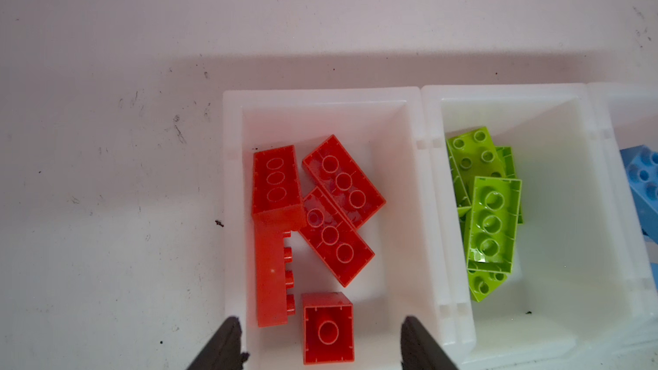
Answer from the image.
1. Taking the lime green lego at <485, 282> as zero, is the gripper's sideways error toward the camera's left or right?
Left
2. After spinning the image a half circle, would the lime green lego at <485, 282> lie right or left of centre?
Left
